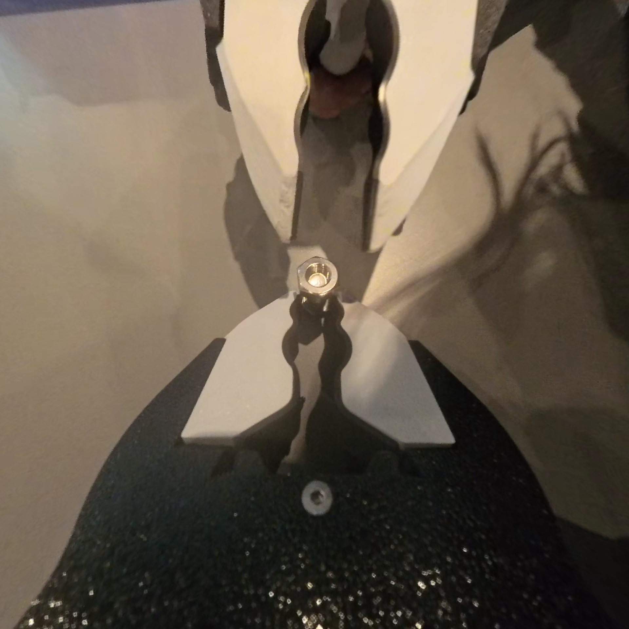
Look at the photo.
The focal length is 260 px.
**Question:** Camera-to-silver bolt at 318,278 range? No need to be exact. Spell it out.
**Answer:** Twelve centimetres.

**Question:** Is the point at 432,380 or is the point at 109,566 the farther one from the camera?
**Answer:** The point at 432,380.

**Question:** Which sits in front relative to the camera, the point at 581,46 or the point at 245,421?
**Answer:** The point at 245,421.

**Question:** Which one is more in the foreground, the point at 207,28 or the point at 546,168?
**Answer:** The point at 207,28.

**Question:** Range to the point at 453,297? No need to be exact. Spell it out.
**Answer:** Fifteen centimetres.

